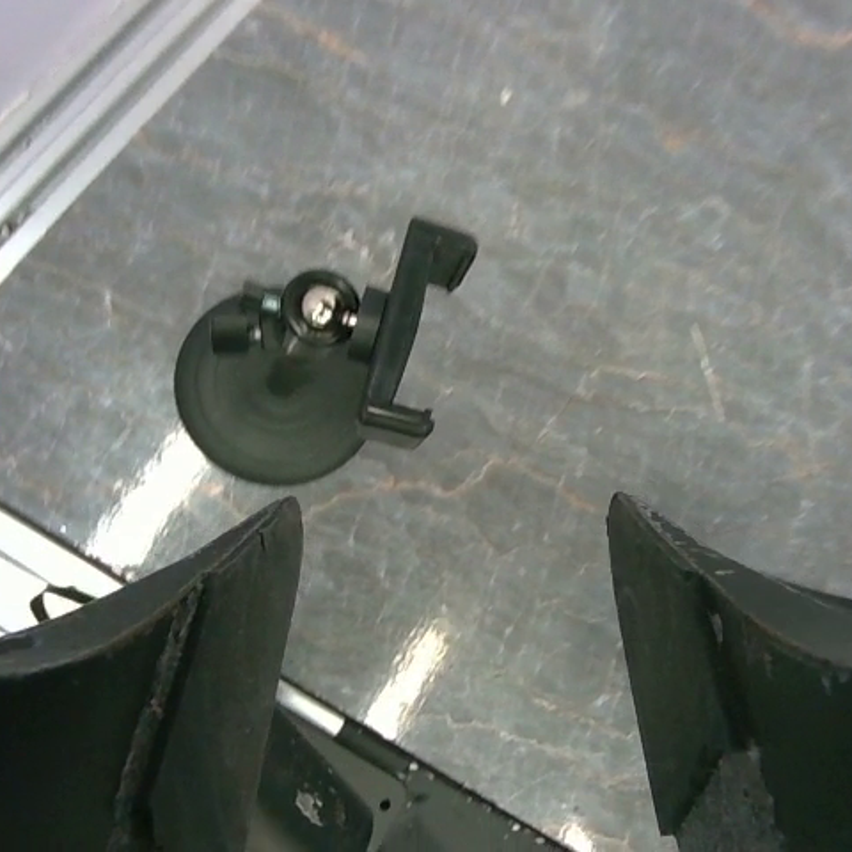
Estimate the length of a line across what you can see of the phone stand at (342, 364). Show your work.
Actual size ≈ 6.0 cm
Edges: (306, 272), (371, 439)
Size in pixels = √((371 − 306)² + (439 − 272)²) = 179 px
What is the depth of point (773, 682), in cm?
7.3
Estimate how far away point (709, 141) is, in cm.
50.4
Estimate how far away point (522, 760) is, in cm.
41.8
